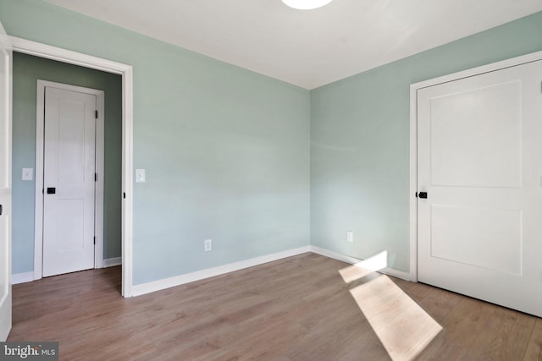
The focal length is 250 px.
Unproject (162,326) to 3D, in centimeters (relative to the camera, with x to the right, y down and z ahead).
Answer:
(-84, 113, 193)

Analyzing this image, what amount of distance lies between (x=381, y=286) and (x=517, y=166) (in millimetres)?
1637

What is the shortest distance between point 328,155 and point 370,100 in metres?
0.94

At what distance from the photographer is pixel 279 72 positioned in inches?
131

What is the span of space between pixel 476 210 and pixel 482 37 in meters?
1.61

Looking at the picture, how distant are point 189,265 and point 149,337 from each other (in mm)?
994

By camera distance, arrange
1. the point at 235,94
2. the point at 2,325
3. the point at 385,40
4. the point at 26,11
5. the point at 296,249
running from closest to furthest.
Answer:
the point at 2,325 → the point at 26,11 → the point at 385,40 → the point at 235,94 → the point at 296,249

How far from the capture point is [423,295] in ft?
8.05

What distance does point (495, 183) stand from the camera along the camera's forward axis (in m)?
2.25

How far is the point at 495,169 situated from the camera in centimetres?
225

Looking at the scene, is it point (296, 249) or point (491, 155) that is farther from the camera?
point (296, 249)

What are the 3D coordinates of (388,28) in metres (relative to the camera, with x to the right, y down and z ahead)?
(1.07, -1.40, 2.29)

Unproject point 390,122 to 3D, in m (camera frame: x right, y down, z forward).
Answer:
(1.43, -0.70, 2.99)

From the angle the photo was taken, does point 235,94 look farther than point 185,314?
Yes

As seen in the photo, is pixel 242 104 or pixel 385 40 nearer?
pixel 385 40

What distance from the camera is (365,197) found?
10.6 ft

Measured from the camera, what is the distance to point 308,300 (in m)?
2.37

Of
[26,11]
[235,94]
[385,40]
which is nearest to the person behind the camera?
[26,11]

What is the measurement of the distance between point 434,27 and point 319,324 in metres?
2.77

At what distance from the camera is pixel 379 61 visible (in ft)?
9.68

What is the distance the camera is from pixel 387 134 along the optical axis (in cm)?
302

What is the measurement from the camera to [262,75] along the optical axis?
3402mm

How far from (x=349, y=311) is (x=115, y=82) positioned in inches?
153
